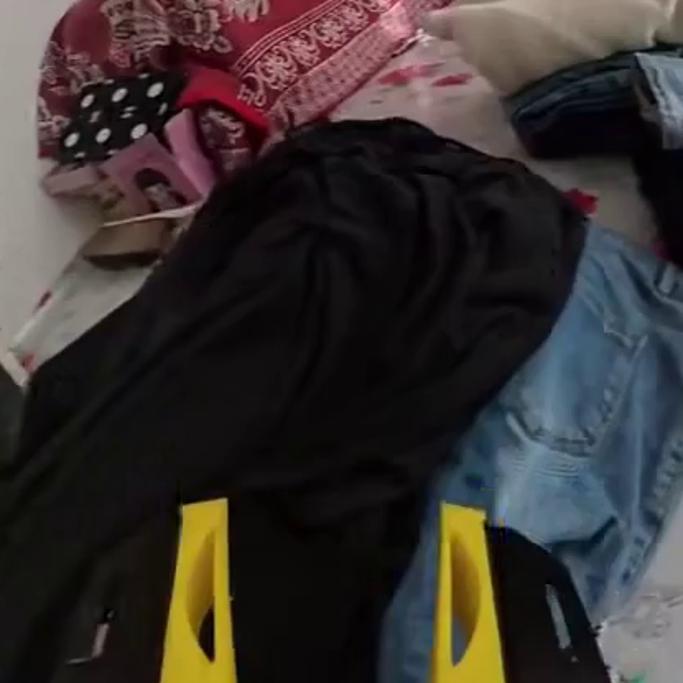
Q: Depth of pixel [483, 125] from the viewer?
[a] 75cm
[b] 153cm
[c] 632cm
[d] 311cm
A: [a] 75cm
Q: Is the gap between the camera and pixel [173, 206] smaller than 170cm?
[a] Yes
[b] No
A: [a] Yes
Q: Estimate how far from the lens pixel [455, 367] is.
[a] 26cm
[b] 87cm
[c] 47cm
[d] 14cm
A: [a] 26cm
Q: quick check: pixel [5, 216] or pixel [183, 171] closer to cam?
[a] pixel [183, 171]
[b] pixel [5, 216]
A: [a] pixel [183, 171]
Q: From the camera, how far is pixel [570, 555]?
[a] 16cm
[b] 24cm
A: [b] 24cm
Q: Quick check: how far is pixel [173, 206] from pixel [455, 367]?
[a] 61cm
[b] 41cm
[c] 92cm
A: [c] 92cm
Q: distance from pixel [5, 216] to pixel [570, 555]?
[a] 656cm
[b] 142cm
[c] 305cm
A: [b] 142cm
